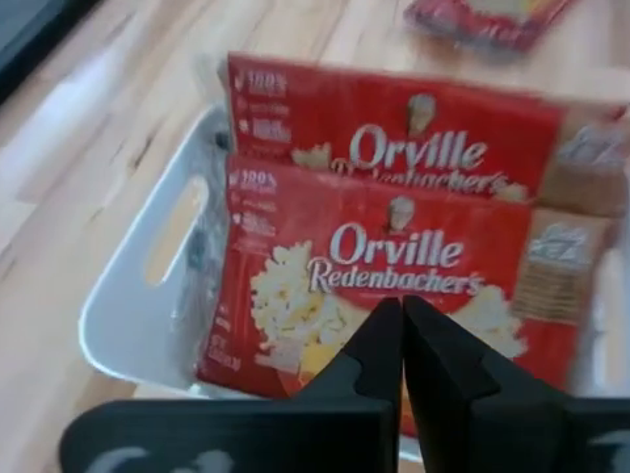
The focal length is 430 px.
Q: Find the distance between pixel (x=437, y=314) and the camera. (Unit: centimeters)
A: 9.0
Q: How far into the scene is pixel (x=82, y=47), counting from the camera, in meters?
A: 0.459
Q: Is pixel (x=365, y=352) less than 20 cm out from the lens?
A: yes
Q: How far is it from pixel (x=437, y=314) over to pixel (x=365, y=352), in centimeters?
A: 2.5
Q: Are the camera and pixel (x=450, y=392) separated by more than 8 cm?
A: no
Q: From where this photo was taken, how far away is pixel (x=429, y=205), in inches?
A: 7.0
